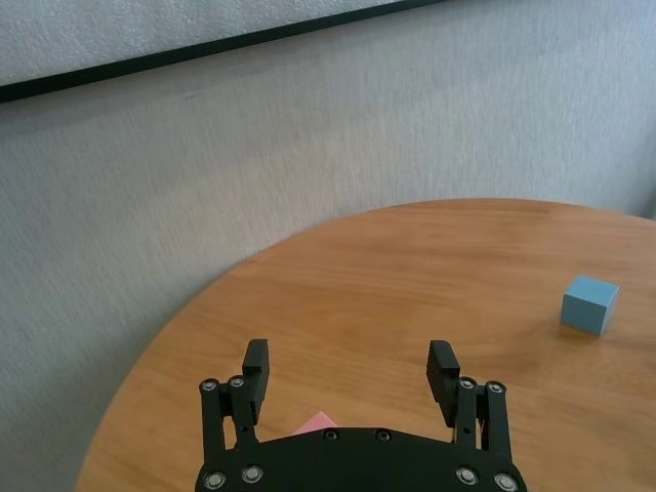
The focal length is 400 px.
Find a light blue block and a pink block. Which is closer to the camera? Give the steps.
Light blue block: at (588, 301), depth ≈ 30.6 cm
Pink block: at (320, 420), depth ≈ 25.9 cm
Depths: 25.9 < 30.6
Closer: pink block
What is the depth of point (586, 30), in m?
0.812
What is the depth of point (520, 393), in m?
0.284
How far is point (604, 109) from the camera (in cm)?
96.7
